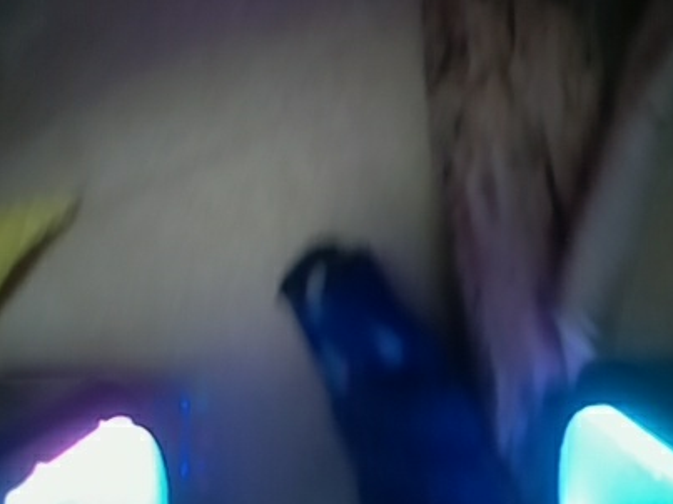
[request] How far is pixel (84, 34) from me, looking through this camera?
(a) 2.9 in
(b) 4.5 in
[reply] a
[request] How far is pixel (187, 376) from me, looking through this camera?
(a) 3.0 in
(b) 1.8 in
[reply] a
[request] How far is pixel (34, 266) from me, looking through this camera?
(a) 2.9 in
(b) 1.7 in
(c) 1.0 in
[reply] a
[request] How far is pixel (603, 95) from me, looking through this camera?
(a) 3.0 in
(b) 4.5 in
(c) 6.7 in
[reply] a
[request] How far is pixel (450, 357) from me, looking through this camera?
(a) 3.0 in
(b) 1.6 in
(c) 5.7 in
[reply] a
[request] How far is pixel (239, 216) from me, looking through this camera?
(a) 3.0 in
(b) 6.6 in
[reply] a
